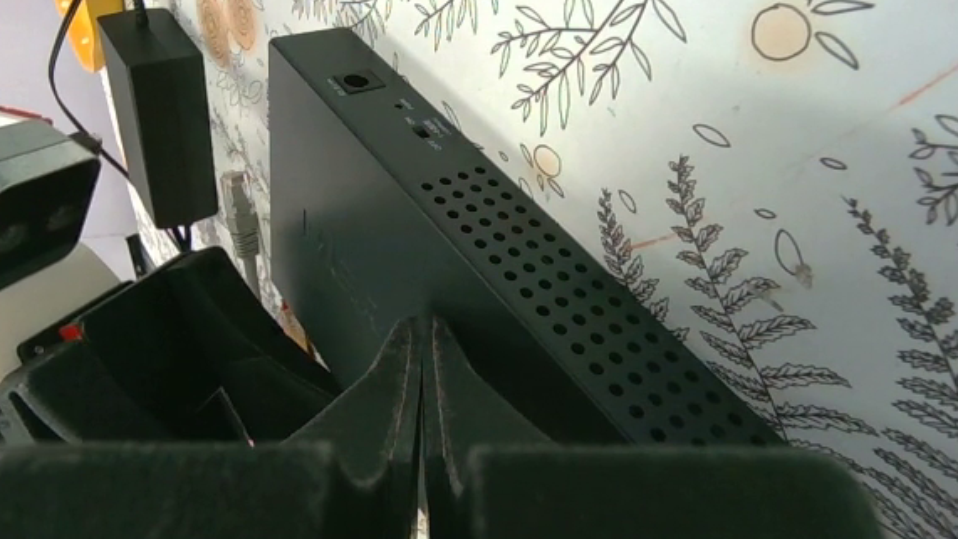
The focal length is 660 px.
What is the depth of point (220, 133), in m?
0.340
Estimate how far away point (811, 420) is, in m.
0.107
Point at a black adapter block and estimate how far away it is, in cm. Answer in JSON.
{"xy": [153, 61], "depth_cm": 31.3}
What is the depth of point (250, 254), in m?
0.333
